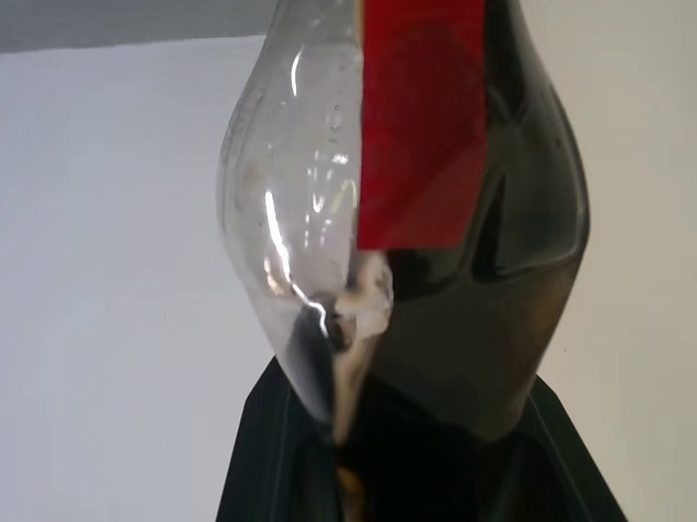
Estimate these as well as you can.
How far off is the spot at column 614, row 506 from whoever took this picture?
Answer:
It's about 6.0 centimeters away.
How far away does the spot at column 539, row 402 sit from the point where this was shot?
Answer:
7.2 centimeters.
Is the spot at column 295, row 457 nearer than 10 centimeters to the camera or not?
Answer:
yes
What's the camera's distance to the spot at column 294, row 401?
Answer:
6.6 centimeters from the camera.
